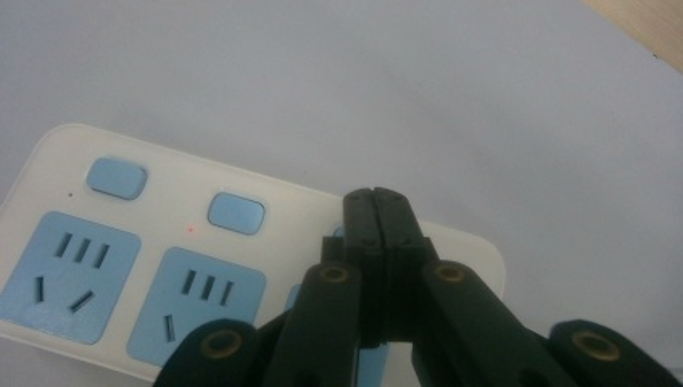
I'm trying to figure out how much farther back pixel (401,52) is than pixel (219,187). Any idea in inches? Approximately 2.1 inches.
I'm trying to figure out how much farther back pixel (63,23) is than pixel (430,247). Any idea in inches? Approximately 3.3 inches.
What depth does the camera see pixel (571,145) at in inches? Approximately 6.5 inches.
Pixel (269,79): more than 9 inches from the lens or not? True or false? False.
